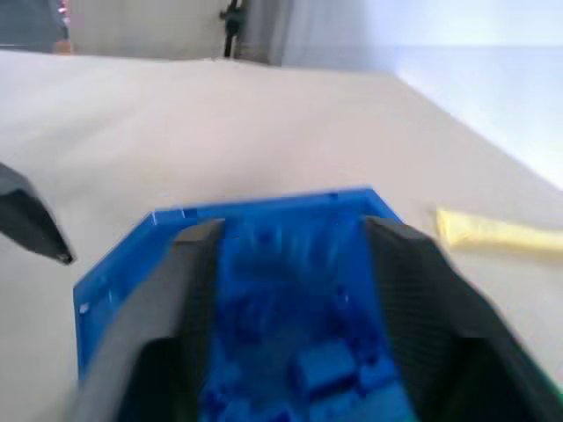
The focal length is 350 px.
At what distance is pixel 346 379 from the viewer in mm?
191

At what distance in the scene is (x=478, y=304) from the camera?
6.5 centimetres

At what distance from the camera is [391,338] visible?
0.269 feet

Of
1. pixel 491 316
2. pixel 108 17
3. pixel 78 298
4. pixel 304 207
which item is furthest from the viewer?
pixel 108 17

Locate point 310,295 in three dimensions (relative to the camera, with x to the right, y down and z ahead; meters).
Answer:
(0.023, 0.058, 0.235)

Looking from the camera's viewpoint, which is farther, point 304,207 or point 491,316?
point 304,207

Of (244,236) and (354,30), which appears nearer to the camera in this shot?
(244,236)

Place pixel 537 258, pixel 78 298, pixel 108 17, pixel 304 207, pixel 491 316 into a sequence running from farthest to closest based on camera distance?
pixel 108 17 > pixel 537 258 > pixel 304 207 > pixel 78 298 > pixel 491 316

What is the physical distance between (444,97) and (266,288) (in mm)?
618

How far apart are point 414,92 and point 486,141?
0.693 feet

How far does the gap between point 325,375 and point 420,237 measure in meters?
0.138

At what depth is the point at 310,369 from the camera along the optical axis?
0.189m

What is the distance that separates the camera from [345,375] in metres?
0.191

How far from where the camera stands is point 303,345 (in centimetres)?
20.8

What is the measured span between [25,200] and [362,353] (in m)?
0.186

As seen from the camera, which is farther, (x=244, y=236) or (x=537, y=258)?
(x=537, y=258)

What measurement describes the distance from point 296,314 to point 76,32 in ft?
3.020

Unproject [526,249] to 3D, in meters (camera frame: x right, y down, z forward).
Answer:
(0.252, 0.040, 0.347)

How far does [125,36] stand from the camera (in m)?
0.852

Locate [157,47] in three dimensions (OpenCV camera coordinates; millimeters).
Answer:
(-302, -415, 880)

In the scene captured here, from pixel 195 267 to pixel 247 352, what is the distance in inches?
5.74

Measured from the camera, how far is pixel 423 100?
27.99 inches

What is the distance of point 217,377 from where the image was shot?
0.176 m
